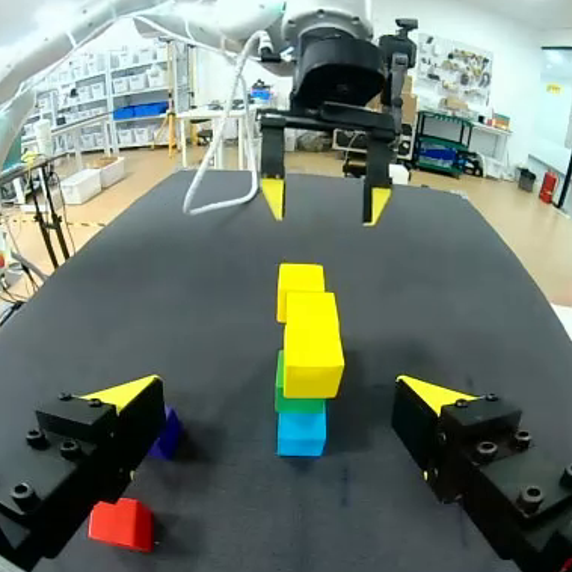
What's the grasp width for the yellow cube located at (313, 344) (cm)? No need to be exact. Just about 3 centimeters.
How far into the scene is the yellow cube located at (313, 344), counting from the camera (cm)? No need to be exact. I'd estimate 16 centimeters.
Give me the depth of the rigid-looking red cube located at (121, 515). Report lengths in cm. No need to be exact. Maybe 12 centimeters.
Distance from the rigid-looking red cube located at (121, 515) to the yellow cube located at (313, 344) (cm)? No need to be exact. I get 15 centimeters.
